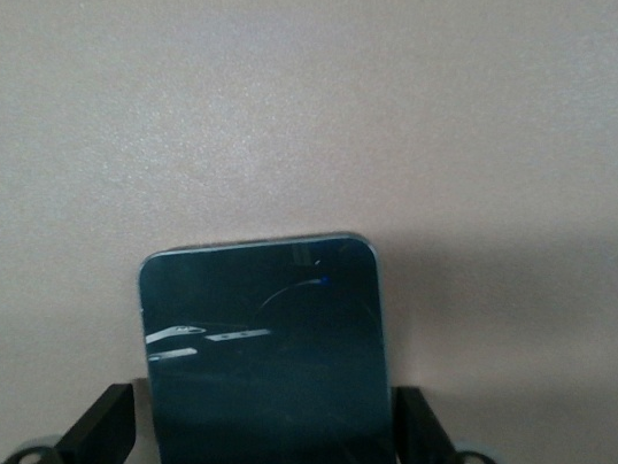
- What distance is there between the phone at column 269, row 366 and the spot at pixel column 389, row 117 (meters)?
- approximately 0.085 meters
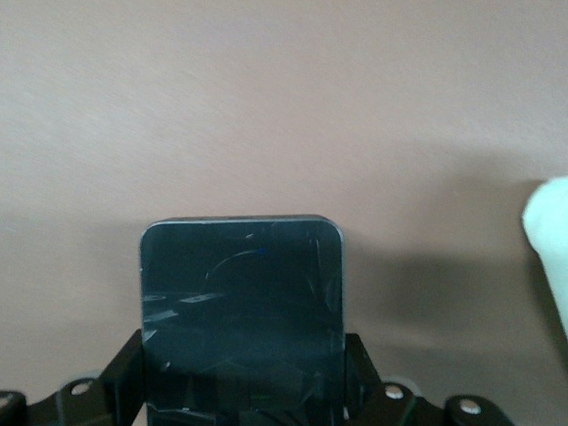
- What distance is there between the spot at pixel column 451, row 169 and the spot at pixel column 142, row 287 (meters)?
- approximately 0.142 meters
